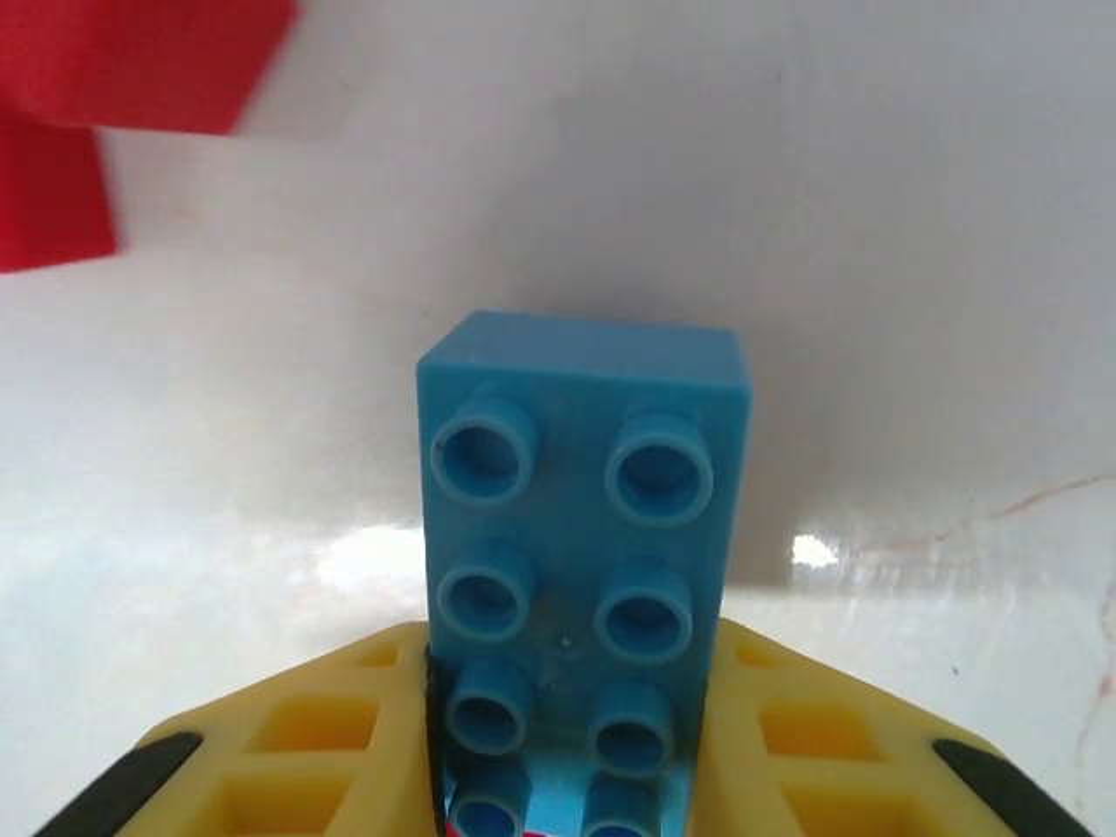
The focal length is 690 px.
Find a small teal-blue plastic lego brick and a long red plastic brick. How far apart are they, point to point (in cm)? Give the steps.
Small teal-blue plastic lego brick: at (583, 443), depth ~ 6.6 cm
Long red plastic brick: at (164, 65), depth ~ 6.9 cm
Difference across the image ~ 5.7 cm
Depth difference = 6.9 - 6.6 = 0.3 cm
Straight-line distance = sqrt(difference across the image**2 + depth difference**2) = sqrt(5.7**2 + 0.3**2) = 5.7 cm
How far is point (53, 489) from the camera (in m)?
0.12
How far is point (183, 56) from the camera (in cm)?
7.0
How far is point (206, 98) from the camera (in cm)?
7.9
